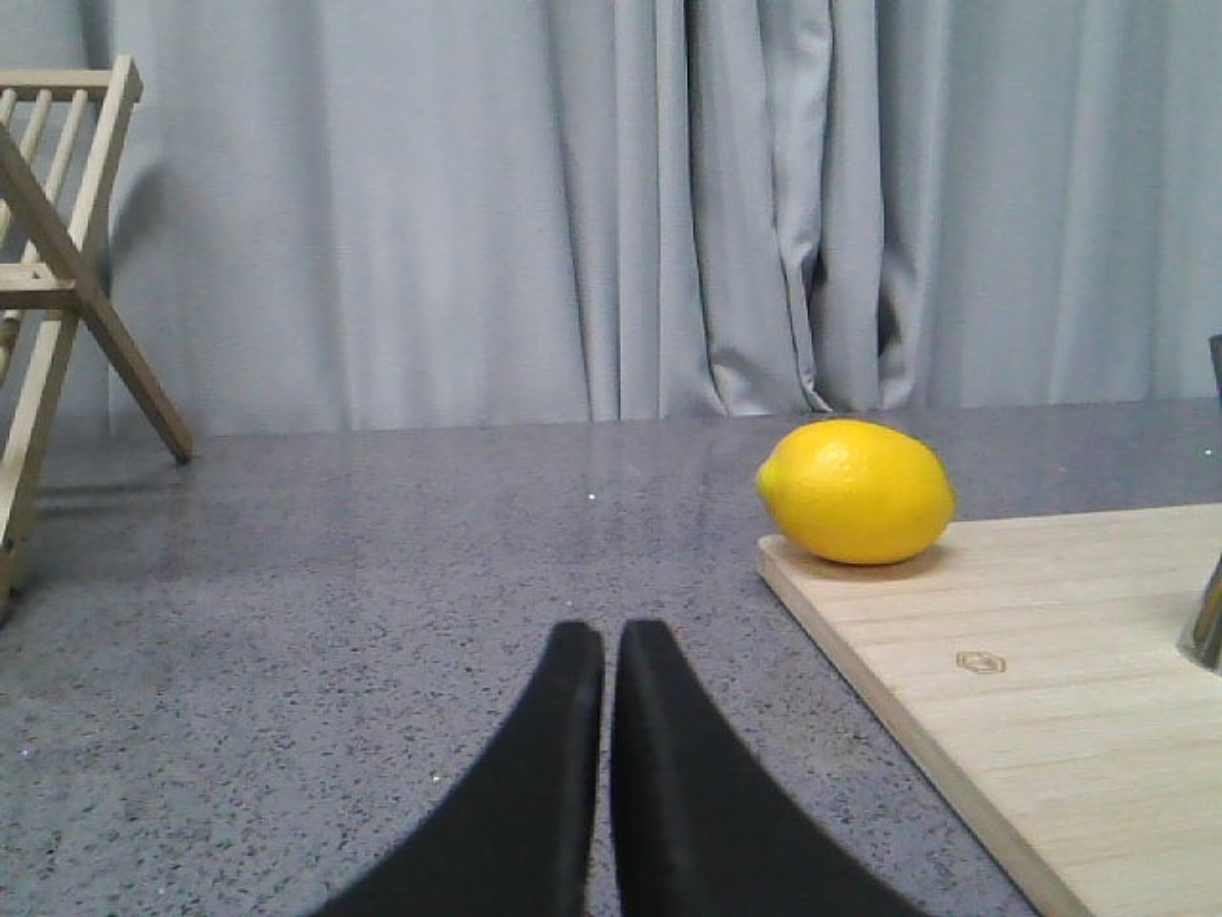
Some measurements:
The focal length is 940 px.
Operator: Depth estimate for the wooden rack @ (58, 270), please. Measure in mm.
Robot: about 488 mm
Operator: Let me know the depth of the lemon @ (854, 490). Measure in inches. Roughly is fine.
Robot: about 16 in
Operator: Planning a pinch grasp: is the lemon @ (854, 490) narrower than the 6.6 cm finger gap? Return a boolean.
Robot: false
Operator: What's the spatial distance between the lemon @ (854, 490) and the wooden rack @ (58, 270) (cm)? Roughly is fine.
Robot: about 41 cm
